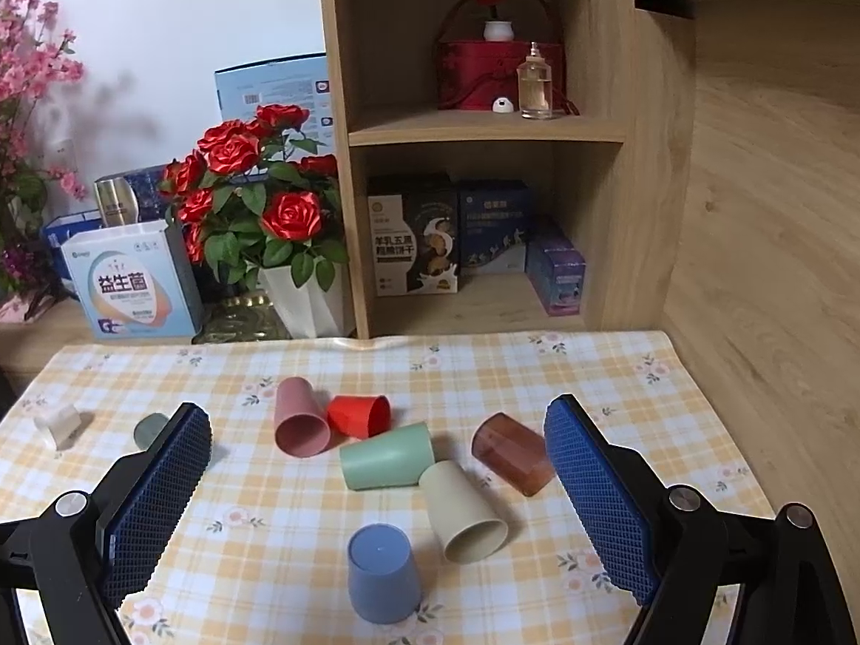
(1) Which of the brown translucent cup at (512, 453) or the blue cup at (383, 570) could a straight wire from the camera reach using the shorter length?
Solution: the blue cup
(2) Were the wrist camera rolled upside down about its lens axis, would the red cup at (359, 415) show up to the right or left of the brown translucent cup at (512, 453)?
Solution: right
